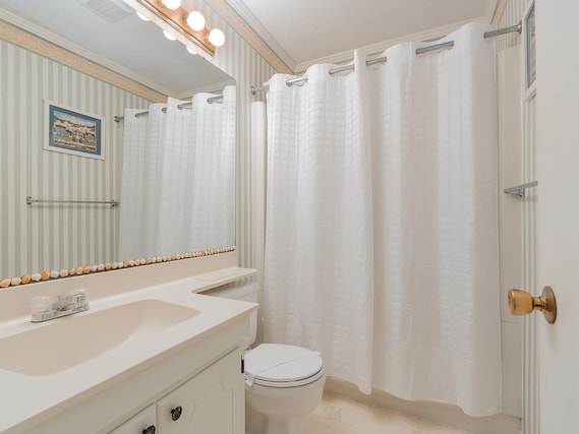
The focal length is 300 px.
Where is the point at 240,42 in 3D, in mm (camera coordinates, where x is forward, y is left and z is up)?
(1928, 320, 1147)

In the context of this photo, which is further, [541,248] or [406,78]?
[406,78]

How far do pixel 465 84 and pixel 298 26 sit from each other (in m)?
1.14

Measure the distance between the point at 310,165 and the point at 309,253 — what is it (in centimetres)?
53

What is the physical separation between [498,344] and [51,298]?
73.0 inches

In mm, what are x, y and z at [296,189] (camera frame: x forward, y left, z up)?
(1895, -45, 177)

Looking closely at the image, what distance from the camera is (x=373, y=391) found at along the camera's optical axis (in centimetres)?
178

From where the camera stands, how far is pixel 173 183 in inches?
56.1

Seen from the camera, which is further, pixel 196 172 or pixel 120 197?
pixel 196 172

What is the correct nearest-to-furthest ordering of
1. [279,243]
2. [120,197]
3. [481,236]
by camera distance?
1. [120,197]
2. [481,236]
3. [279,243]

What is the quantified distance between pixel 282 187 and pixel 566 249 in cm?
152

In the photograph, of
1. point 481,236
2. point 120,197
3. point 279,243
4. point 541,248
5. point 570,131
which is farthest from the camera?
point 279,243

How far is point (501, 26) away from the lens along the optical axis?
68.1 inches

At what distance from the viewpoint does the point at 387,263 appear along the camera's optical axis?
65.0 inches

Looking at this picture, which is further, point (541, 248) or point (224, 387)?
point (224, 387)

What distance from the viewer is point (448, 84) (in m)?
1.55

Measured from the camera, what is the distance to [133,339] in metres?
1.01

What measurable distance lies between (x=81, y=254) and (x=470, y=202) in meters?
1.68

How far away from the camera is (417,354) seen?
159 cm

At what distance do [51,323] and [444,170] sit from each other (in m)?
1.74

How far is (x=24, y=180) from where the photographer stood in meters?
0.90

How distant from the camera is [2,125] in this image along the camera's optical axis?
85 cm

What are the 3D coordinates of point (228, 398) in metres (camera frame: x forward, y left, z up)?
(0.95, 0.20, -0.59)
